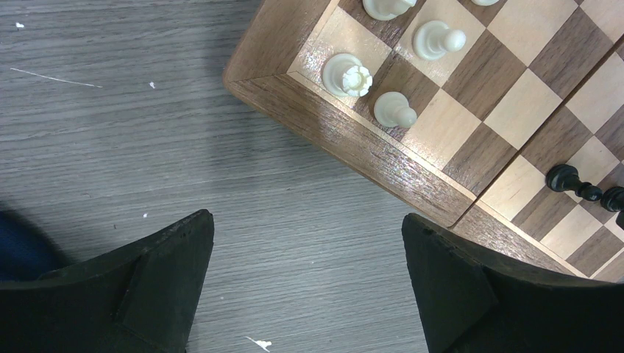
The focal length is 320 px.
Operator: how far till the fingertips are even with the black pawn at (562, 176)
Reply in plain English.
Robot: 1.0 inches along the approach axis.
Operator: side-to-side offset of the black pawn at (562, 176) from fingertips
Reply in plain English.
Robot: 5.3 inches to the right or so.
